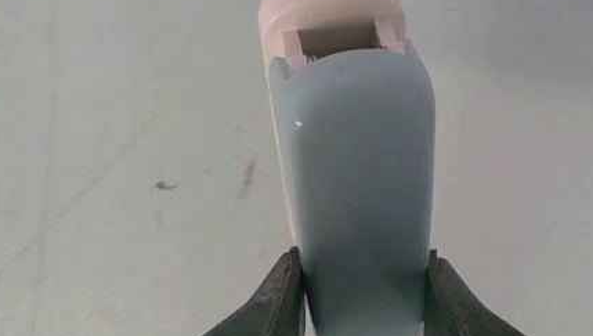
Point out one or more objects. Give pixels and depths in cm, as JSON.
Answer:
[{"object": "light blue stapler", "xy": [357, 201], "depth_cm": 11.2}]

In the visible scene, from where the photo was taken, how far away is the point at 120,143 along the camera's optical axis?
0.331m

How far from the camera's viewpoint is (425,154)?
0.355ft

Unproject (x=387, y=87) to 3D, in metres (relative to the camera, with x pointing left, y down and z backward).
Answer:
(-0.016, -0.014, -0.101)

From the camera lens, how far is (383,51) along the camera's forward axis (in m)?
0.105

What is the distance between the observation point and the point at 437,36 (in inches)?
11.09

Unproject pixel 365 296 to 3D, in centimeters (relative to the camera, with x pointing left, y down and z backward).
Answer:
(-1.5, 2.7, -12.5)

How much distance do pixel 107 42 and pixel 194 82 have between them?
0.170 feet

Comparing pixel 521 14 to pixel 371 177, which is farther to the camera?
pixel 521 14

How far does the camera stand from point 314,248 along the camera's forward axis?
0.117m

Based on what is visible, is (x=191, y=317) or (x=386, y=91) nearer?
(x=386, y=91)

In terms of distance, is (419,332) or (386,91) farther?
(419,332)

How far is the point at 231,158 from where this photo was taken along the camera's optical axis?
31.4cm

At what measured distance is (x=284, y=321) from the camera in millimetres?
99

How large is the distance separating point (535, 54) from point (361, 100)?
200 mm

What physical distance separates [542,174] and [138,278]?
0.219 metres

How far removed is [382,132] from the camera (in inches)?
4.13
